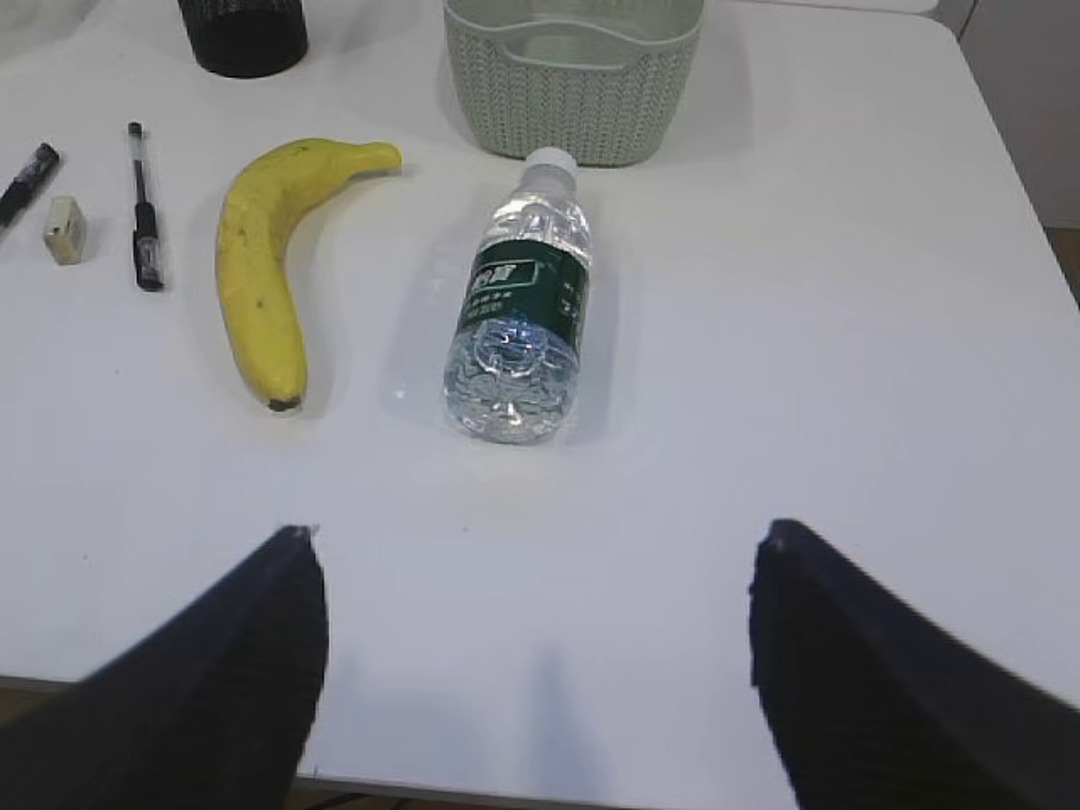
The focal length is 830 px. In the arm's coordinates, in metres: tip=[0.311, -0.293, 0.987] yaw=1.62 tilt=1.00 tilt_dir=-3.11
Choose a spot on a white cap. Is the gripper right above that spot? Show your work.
White cap: pixel (549, 156)
Spot straight below the gripper: (504, 770)
Offset right in the picture ≈ 0.021 m
Offset up in the picture ≈ 0.307 m
Picture right, in the arm's axes = (cos(yaw), sin(yaw)) = (cos(1.62), sin(1.62)) = (-0.049, 0.999)
Picture up, in the arm's axes = (-sin(yaw), cos(yaw)) = (-0.999, -0.049)
Move = offset right * picture right + offset up * picture up = 0.021 * (-0.049, 0.999) + 0.307 * (-0.999, -0.049) = (-0.308, 0.006) m
Target = tip + move = (0.311, -0.293) + (-0.308, 0.006) = (0.003, -0.287) m
Length of the move = sqrt((-0.308)^2 + 0.006^2) = 0.308 m
Lined up (within 0.02 m)? 0.308 >= 0.02, so no
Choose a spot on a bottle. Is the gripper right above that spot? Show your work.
Bottle: pixel (512, 363)
Spot straight below the gripper: (504, 770)
Offset right in the picture ≈ 0.000 m
Offset up in the picture ≈ 0.152 m
Picture right, in the arm's axes = (cos(yaw), sin(yaw)) = (cos(1.62), sin(1.62)) = (-0.049, 0.999)
Picture up, in the arm's axes = (-sin(yaw), cos(yaw)) = (-0.999, -0.049)
Move = offset right * picture right + offset up * picture up = 0.000 * (-0.049, 0.999) + 0.152 * (-0.999, -0.049) = (-0.152, -0.007) m
Target = tip + move = (0.311, -0.293) + (-0.152, -0.007) = (0.159, -0.300) m
Length of the move = sqrt((-0.152)^2 + (-0.007)^2) = 0.152 m
Lined up (within 0.02 m)? 0.152 >= 0.02, so no
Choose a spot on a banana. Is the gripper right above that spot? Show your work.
Banana: pixel (297, 176)
Spot straight below the gripper: (504, 770)
Offset right in the picture ≈ -0.117 m
Offset up in the picture ≈ 0.301 m
Picture right, in the arm's axes = (cos(yaw), sin(yaw)) = (cos(1.62), sin(1.62)) = (-0.049, 0.999)
Picture up, in the arm's axes = (-sin(yaw), cos(yaw)) = (-0.999, -0.049)
Move = offset right * picture right + offset up * picture up = -0.117 * (-0.049, 0.999) + 0.301 * (-0.999, -0.049) = (-0.295, -0.132) m
Target = tip + move = (0.311, -0.293) + (-0.295, -0.132) = (0.016, -0.425) m
Length of the move = sqrt((-0.295)^2 + (-0.132)^2) = 0.323 m
Lined up (within 0.02 m)? 0.323 >= 0.02, so no
